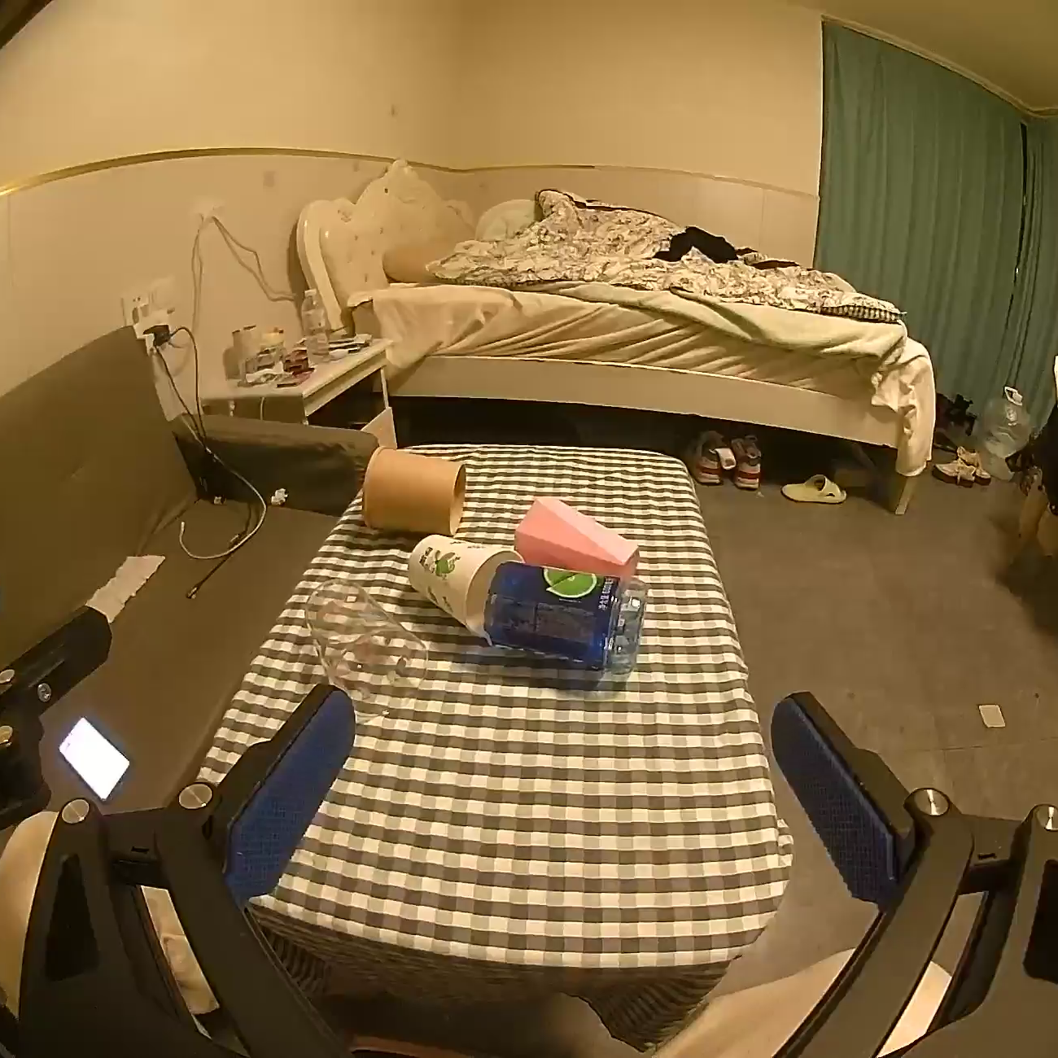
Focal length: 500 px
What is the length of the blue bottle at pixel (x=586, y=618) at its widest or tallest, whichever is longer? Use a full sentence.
At its longest, the blue bottle at pixel (x=586, y=618) measures roughly 108 mm.
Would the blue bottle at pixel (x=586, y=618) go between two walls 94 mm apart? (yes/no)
Yes.
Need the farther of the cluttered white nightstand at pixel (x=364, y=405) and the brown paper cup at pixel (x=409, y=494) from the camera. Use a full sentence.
Measured from the camera, the farther of the cluttered white nightstand at pixel (x=364, y=405) and the brown paper cup at pixel (x=409, y=494) is the cluttered white nightstand.
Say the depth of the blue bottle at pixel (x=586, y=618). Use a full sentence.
The blue bottle at pixel (x=586, y=618) is at a depth of 334 mm.
